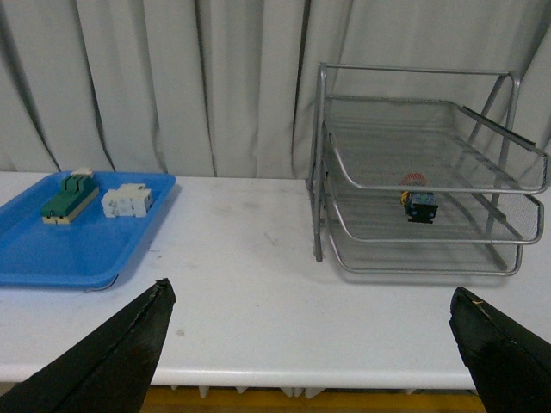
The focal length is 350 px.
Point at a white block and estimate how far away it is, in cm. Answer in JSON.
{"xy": [127, 202], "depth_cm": 58.4}
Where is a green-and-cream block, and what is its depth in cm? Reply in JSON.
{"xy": [70, 198], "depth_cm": 60.3}
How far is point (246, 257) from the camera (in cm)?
51.9
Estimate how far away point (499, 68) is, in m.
0.62
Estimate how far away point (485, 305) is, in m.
0.09
